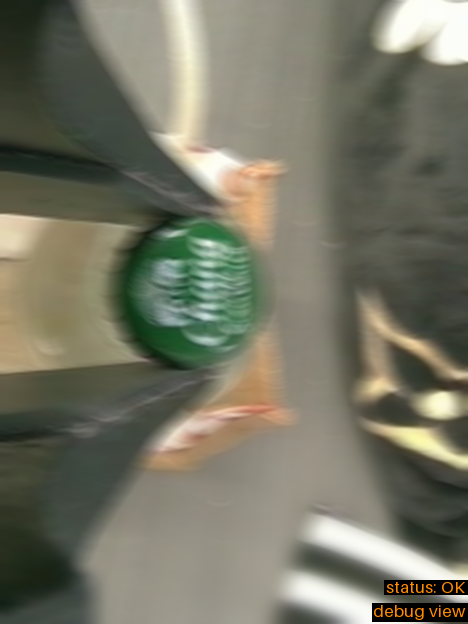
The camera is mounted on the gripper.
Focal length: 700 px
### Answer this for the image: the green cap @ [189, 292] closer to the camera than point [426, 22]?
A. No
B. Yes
B

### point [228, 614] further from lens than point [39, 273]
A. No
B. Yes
B

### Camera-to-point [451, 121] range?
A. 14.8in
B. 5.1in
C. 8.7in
A

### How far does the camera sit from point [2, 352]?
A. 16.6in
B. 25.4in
A

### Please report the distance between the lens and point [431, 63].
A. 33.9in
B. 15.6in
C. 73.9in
B

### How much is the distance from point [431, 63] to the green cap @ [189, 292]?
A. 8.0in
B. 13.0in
B

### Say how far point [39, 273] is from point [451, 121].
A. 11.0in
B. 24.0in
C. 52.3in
A

